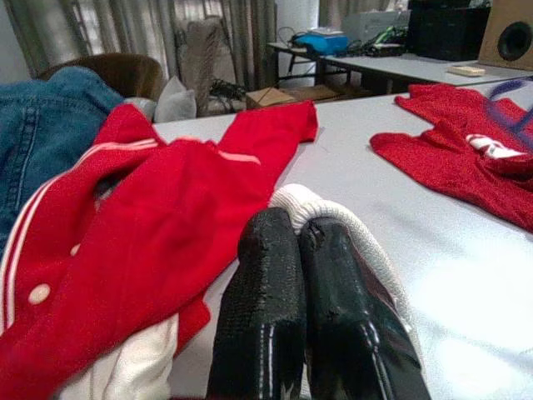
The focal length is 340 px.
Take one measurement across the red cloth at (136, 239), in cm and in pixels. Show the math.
True span ~ 14.9 cm
Edges: (43, 185), (210, 282)
Apparent span = sqrt((210 - 43)**2 + (282 - 185)**2) = 193 px
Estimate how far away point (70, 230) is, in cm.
24.9
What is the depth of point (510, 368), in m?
0.214
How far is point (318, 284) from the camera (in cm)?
6.5
